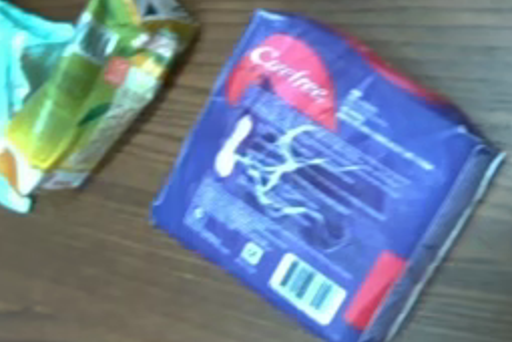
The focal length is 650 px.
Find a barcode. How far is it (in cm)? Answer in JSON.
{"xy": [300, 282], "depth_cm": 29.5}
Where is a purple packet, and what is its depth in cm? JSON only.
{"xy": [334, 169], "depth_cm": 29.1}
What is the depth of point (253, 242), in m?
0.303
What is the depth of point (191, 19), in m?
0.382
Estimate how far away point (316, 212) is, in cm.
29.2
